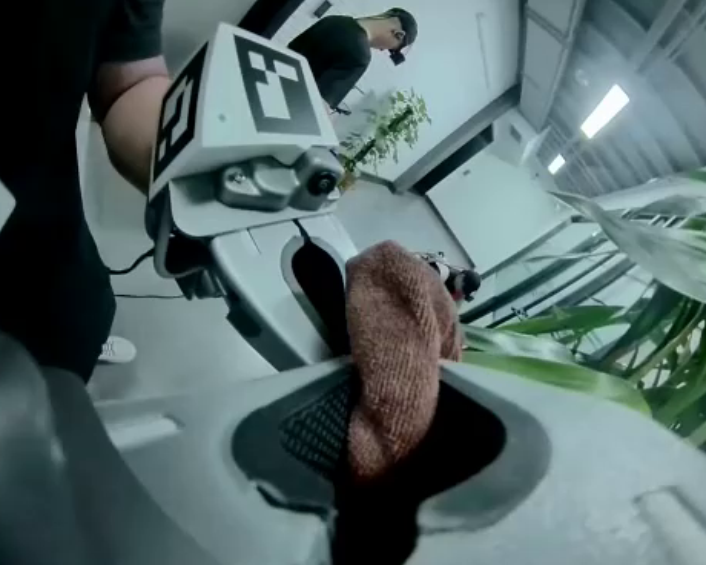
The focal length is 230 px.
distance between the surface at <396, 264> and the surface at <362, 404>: 55 millimeters
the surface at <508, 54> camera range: 1706 millimeters
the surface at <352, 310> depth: 94 millimeters
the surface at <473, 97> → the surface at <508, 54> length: 831 millimeters
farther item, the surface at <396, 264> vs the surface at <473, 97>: the surface at <473, 97>
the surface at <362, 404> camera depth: 85 millimeters
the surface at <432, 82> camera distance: 2004 millimeters
